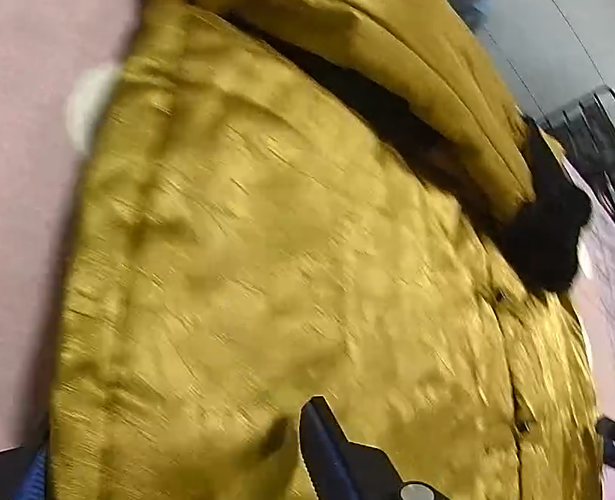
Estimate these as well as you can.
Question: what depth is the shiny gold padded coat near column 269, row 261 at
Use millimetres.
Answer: About 155 mm from the camera.

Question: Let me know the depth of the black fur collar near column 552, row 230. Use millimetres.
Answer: It's 341 mm away.

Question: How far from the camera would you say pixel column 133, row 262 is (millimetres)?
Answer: 123 mm or so.

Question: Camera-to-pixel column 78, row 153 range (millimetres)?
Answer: About 143 mm from the camera.

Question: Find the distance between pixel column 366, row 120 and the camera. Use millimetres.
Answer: It's about 241 mm away.

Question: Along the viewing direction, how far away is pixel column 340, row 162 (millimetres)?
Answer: 207 mm from the camera.

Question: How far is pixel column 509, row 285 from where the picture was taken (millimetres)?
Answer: Depth: 321 mm.

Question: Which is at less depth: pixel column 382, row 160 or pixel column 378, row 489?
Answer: The closer one is pixel column 378, row 489.

